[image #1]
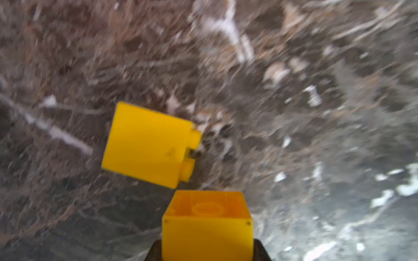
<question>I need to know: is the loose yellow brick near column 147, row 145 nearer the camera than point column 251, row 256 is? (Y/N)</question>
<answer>N</answer>
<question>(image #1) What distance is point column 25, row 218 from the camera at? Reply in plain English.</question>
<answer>Looks like 0.150 m.</answer>
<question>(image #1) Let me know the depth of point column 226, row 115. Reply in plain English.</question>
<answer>That's 0.147 m.</answer>
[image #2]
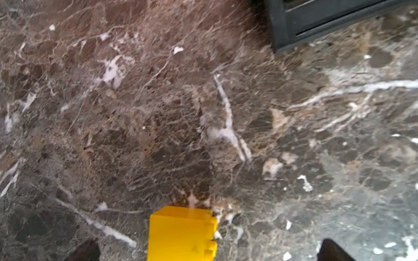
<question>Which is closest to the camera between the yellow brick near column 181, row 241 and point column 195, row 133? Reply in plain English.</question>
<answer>The yellow brick near column 181, row 241 sits closer.</answer>
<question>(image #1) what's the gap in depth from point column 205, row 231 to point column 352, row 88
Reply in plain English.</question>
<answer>0.064 m, approximately.</answer>
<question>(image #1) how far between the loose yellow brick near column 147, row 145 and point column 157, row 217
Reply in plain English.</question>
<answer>Roughly 0.053 m in a straight line.</answer>
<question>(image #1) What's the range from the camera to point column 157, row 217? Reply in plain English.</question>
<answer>About 0.147 m.</answer>
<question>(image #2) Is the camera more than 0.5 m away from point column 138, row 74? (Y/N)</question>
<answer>N</answer>
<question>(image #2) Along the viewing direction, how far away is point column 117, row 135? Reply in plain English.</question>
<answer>That's 0.208 m.</answer>
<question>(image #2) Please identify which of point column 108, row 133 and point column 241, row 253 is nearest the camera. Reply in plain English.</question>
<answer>Point column 241, row 253 is closest.</answer>
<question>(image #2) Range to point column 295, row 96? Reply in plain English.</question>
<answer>About 0.184 m.</answer>
